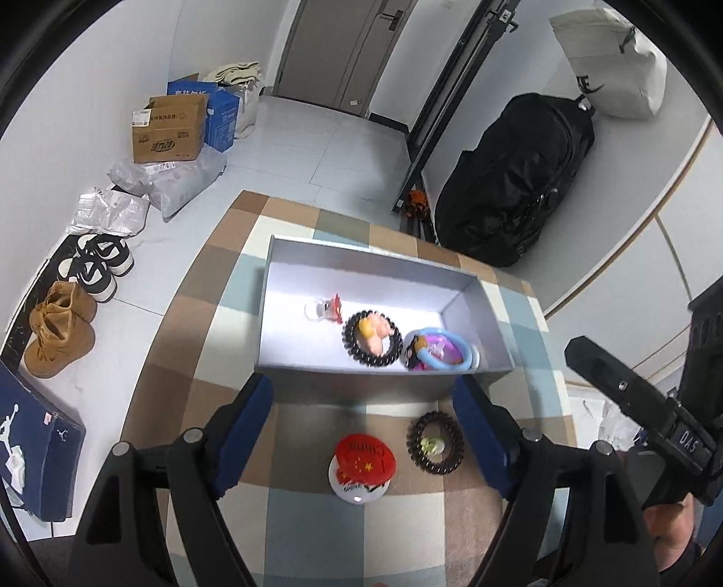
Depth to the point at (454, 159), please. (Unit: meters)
1.009 m
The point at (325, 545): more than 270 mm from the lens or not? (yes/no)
no
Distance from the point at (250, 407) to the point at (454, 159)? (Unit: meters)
1.216 m
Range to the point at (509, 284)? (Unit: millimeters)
367 mm
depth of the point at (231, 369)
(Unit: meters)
0.177 m
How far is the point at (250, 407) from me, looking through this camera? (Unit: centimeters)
8.6 cm
